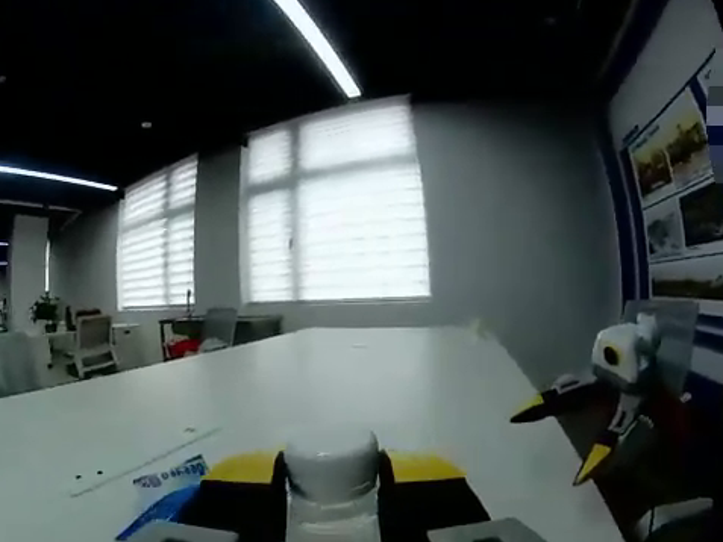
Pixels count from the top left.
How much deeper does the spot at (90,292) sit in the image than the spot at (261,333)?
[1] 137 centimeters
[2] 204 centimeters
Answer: [1]
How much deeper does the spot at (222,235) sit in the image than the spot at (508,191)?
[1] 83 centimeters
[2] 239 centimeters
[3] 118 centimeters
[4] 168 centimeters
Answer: [1]
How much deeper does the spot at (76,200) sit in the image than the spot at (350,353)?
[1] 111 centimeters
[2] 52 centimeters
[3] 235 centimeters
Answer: [3]
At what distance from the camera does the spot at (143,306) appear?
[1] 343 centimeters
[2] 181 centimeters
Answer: [1]
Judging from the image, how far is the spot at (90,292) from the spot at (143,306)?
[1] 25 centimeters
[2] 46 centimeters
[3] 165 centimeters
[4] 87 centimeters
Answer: [3]
